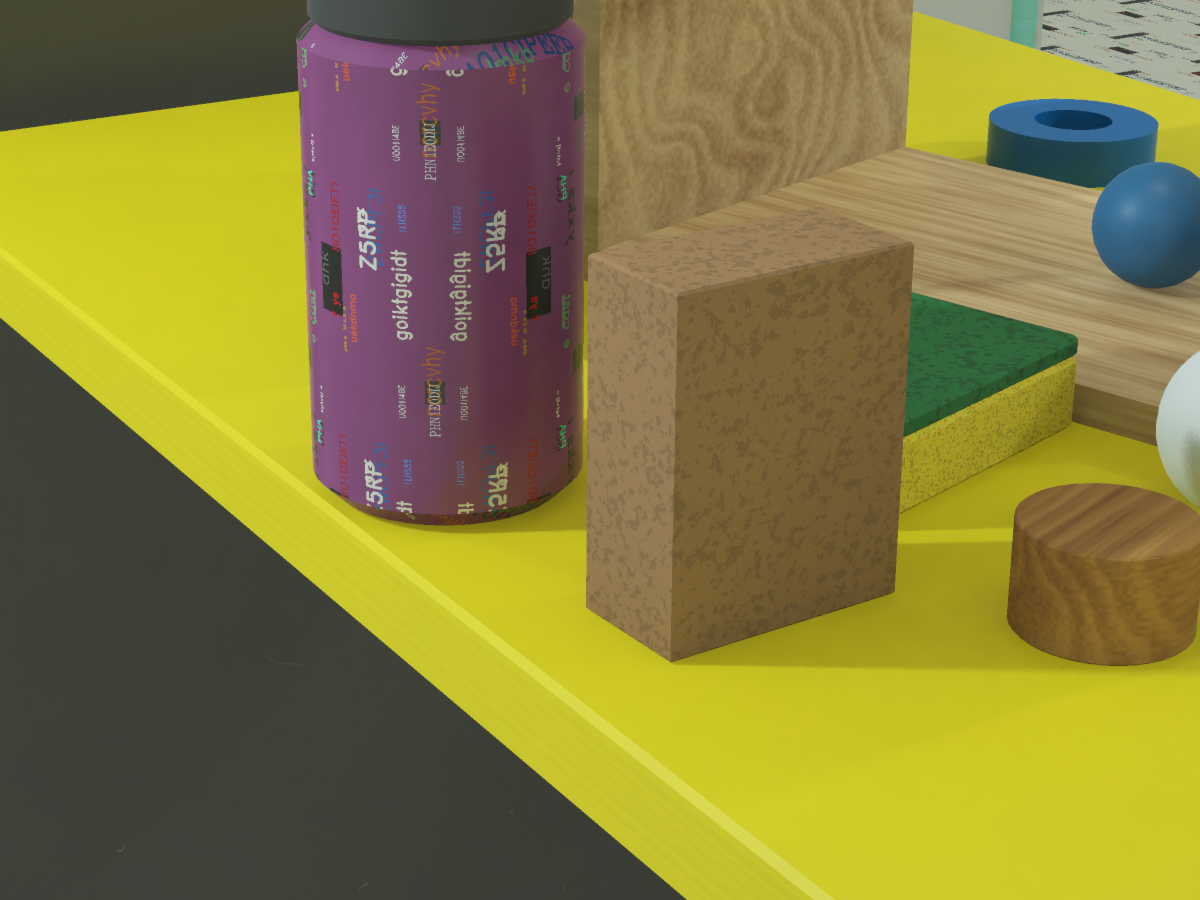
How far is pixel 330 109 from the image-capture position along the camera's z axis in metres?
0.681

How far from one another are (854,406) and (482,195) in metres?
0.115

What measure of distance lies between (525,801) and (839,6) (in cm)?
59.2

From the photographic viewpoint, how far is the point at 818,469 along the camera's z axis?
65.1cm

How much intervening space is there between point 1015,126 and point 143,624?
1.638 feet

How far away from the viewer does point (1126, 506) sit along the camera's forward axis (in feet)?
2.172

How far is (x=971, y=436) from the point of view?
746 mm

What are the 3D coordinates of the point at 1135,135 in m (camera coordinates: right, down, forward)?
(0.217, -0.127, 1.038)

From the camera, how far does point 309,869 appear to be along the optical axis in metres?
1.367

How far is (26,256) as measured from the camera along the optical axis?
0.943m

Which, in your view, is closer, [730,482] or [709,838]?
[709,838]

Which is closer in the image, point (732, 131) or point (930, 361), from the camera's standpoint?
point (930, 361)

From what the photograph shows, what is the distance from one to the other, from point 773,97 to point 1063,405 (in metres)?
0.233

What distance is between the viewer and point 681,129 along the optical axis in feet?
3.056

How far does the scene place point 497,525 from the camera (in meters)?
0.721

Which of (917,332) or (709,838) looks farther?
(917,332)

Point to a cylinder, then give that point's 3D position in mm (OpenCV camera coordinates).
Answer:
(1105, 574), at (125, 31, 634)

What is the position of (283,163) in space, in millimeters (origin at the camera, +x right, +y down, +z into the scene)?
(-131, -118, 1060)
